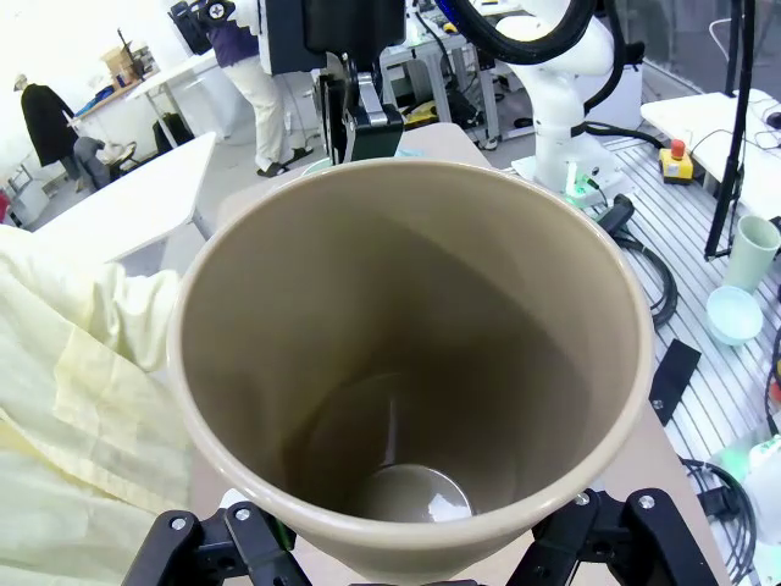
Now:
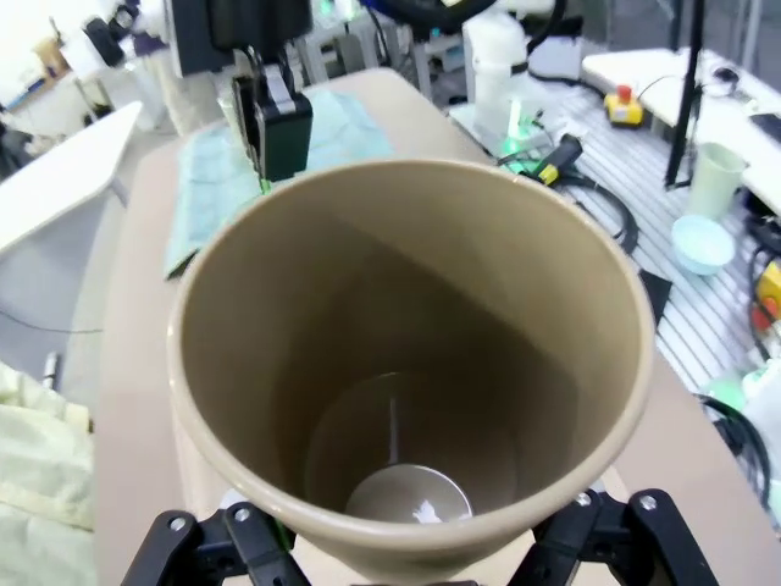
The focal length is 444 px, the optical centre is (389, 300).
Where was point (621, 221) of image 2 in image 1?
[663, 286]
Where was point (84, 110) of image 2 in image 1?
[155, 119]
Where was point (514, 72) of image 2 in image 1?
[572, 133]
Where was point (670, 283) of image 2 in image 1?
[700, 353]
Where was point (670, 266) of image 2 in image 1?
[703, 335]
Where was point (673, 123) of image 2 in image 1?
[720, 184]
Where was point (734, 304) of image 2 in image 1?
[756, 374]
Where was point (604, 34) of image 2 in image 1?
[666, 55]
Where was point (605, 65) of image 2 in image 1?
[663, 113]
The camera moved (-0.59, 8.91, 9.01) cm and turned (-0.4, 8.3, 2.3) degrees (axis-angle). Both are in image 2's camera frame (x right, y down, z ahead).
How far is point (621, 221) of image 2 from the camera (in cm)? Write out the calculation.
Match in image 1: (663, 286)
Lens distortion: too large to triangulate
Estimated depth ~ 69.0 cm
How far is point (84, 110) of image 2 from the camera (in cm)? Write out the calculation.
Match in image 1: (155, 119)
Lens distortion: too large to triangulate
Estimated depth ~ 308.5 cm
